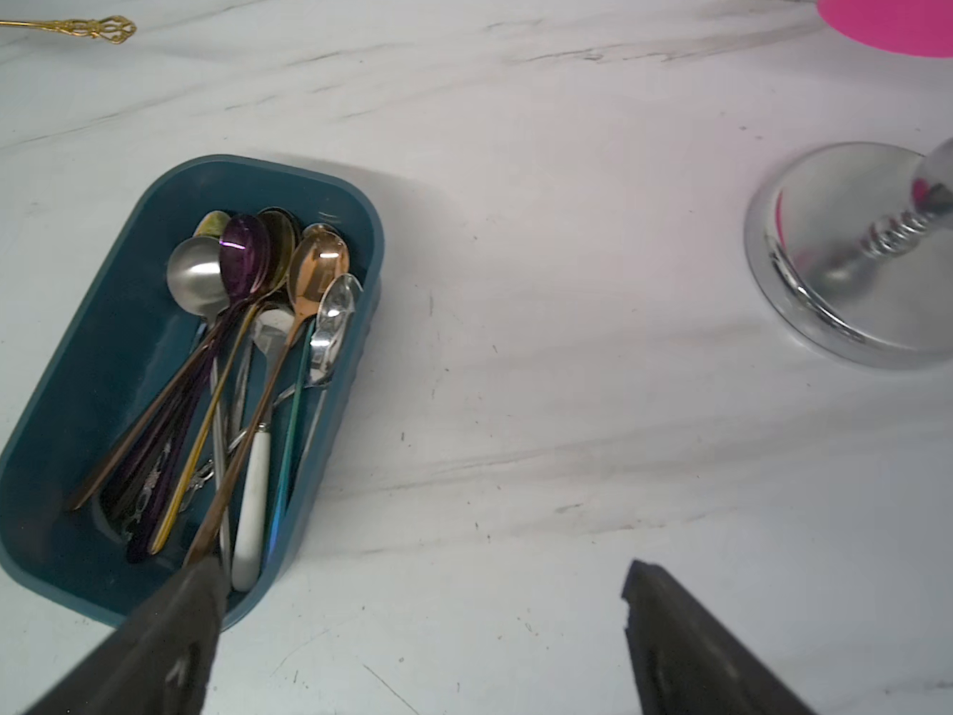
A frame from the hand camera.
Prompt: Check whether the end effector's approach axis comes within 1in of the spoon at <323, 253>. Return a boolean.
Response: False

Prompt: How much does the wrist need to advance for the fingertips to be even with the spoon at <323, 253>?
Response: ~9.4in.

